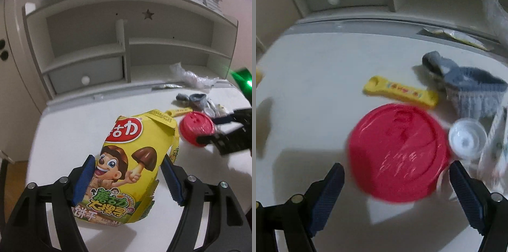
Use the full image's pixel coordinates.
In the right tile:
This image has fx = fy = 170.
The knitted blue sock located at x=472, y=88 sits 11.9 cm from the camera.
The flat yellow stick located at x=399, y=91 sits 15.7 cm from the camera.
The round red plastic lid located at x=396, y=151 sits 12.6 cm from the camera.
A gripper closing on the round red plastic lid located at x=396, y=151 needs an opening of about 7.9 cm.
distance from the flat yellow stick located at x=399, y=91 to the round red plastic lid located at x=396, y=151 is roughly 6.0 cm
